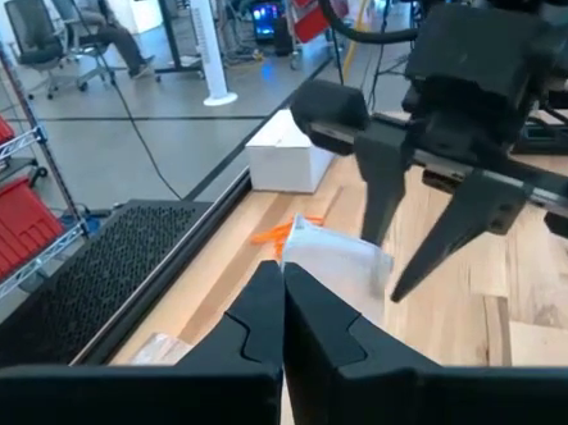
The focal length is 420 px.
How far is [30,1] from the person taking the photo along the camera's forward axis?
420.9 cm

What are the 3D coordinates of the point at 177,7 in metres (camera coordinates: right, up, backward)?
(-1.073, 2.067, -4.062)

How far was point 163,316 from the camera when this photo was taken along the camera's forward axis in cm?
46.0

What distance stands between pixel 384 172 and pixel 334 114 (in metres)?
0.04

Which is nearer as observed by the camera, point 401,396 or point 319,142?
point 401,396

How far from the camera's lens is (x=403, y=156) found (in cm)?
23.0

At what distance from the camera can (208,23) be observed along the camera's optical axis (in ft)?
10.20

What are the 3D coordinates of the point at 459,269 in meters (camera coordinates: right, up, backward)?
(0.189, -0.062, -0.470)

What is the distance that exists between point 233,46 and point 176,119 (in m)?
1.48

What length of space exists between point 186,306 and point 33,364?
329 mm

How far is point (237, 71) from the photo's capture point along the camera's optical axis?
4197 mm

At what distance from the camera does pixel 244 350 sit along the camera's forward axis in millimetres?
61

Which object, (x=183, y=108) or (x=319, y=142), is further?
(x=183, y=108)

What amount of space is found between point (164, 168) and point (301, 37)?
1.92m

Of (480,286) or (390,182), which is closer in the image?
(390,182)

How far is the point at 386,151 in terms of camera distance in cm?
23.0

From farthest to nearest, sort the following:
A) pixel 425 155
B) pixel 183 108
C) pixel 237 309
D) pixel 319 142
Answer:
pixel 183 108 > pixel 319 142 > pixel 425 155 > pixel 237 309

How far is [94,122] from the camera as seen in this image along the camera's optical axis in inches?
138.77

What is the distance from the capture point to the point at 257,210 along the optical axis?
623mm

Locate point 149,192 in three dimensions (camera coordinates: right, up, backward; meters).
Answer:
(-0.759, 0.112, -2.274)

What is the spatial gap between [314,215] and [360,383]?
54.1cm

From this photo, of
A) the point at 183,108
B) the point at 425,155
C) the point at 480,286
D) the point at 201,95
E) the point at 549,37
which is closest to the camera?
the point at 549,37

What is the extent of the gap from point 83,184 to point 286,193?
7.260ft
